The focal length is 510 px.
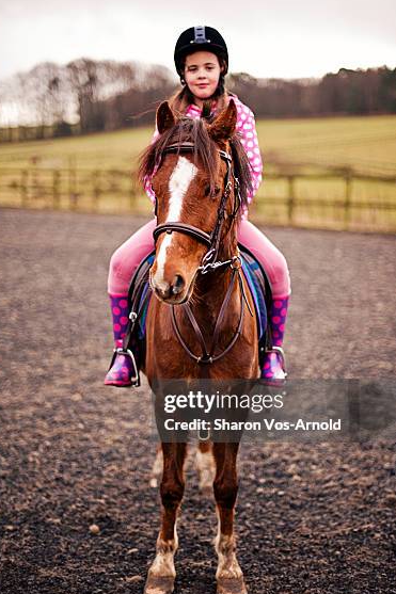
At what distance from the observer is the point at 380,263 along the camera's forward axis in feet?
39.0

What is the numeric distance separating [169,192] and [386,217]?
15.0 meters

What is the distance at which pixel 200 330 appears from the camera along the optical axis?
9.04 feet

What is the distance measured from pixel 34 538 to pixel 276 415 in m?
2.69

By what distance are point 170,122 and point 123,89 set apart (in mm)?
9218

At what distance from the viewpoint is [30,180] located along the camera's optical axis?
74.0 ft

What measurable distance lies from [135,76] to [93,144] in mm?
5208

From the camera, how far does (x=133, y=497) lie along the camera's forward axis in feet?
13.0

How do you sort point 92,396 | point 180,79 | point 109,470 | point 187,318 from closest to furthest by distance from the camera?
point 187,318
point 180,79
point 109,470
point 92,396

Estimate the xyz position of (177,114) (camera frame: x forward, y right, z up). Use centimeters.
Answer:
(251, -10, 89)

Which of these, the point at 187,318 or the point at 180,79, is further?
the point at 180,79

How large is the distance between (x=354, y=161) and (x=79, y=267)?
905 centimetres

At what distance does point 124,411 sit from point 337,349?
3241 mm

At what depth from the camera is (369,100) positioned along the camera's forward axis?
31.7 ft

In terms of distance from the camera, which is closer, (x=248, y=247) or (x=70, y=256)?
(x=248, y=247)

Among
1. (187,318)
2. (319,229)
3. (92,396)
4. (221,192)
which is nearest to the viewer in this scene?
(221,192)

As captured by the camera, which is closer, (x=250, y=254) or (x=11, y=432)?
(x=250, y=254)

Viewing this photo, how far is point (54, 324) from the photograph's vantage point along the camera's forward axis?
8195 millimetres

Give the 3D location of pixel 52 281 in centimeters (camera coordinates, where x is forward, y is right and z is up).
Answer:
(1080, -305, 34)

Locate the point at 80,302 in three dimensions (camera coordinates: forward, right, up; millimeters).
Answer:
(9361, -2138, -98)

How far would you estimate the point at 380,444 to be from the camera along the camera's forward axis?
469 centimetres

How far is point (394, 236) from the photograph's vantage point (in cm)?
1515

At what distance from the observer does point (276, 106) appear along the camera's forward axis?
430 inches
